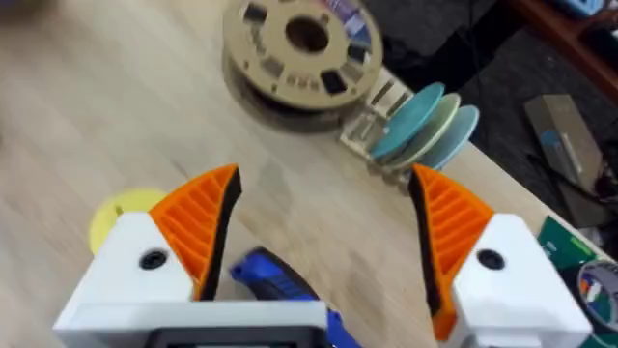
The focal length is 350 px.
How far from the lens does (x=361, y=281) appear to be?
0.418 meters

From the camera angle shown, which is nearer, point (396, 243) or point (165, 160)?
point (165, 160)

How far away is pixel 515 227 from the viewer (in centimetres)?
13.3

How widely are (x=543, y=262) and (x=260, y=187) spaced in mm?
342

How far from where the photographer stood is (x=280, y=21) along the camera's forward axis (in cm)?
44.8

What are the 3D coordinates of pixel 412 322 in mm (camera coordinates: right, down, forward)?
(117, 181, 416)

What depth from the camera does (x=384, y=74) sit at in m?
0.550

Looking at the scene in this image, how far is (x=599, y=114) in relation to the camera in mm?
1985

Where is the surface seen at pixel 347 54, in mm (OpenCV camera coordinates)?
(44, -149, 460)

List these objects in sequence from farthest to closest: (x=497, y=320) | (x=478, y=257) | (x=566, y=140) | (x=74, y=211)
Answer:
(x=566, y=140), (x=74, y=211), (x=478, y=257), (x=497, y=320)

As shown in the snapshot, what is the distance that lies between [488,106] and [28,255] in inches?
74.08

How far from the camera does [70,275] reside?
342mm

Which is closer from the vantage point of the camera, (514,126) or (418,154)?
(418,154)

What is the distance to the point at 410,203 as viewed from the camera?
1.573ft

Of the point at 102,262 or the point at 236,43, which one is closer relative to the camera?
the point at 102,262

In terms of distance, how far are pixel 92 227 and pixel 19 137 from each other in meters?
0.127

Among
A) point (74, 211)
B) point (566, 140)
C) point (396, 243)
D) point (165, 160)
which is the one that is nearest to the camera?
point (74, 211)

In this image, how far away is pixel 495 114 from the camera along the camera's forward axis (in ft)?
5.805

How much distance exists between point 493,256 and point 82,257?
37.6cm

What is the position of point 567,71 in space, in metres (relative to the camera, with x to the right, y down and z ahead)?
(1.490, -0.573, 2.066)

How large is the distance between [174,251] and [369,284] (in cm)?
33.5

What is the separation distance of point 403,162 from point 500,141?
1.542m

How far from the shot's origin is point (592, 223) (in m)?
1.550
